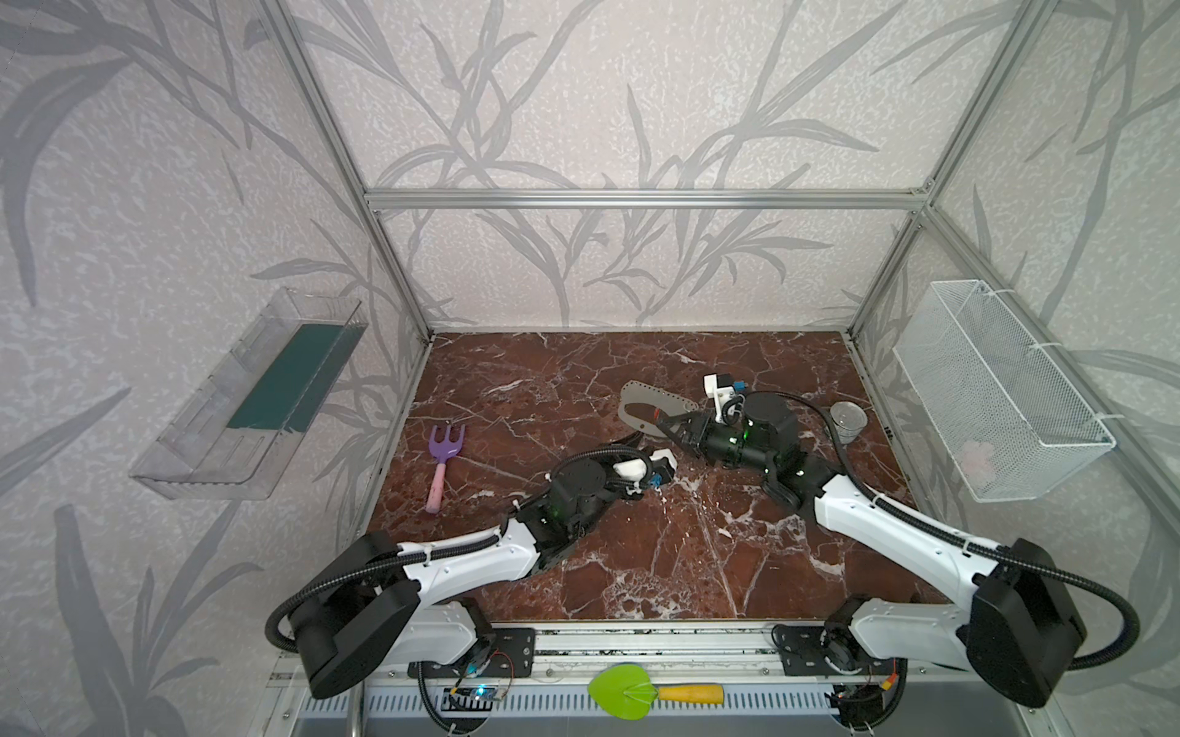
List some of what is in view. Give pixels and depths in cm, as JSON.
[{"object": "small grey metal cup", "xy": [847, 416], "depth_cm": 99.2}, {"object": "aluminium front rail frame", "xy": [563, 645], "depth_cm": 77.4}, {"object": "purple pink toy rake", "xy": [448, 448], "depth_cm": 99.4}]
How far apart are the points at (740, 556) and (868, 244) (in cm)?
78.4
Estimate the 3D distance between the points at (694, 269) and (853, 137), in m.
0.423
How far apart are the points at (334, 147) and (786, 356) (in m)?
1.105
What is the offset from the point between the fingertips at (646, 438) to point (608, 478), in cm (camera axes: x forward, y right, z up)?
-9.7, -6.4, -4.6
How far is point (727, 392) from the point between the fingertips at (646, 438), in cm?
16.1
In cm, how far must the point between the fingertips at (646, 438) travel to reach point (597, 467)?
18.4
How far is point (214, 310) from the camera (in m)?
0.633
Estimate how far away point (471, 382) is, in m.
1.126
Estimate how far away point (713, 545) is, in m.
0.871
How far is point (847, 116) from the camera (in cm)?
86.6
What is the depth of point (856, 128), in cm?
88.1
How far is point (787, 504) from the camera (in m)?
0.596
